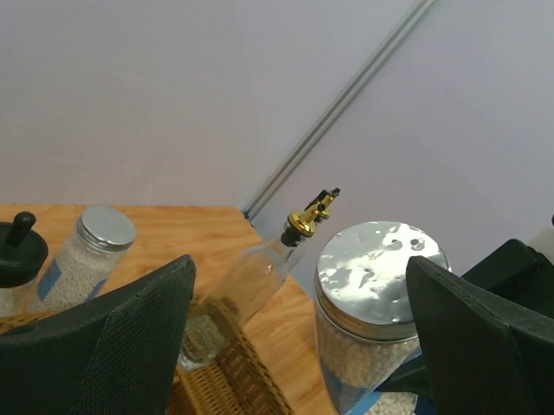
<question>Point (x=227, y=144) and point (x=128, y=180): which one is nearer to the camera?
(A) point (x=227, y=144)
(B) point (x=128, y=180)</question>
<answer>B</answer>
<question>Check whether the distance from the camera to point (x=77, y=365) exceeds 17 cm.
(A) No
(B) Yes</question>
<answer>A</answer>
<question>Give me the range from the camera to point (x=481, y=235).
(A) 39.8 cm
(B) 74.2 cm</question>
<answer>B</answer>
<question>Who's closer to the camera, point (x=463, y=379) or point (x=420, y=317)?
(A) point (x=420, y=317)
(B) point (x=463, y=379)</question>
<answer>B</answer>
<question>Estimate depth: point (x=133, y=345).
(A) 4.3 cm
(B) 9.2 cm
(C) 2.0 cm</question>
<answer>B</answer>
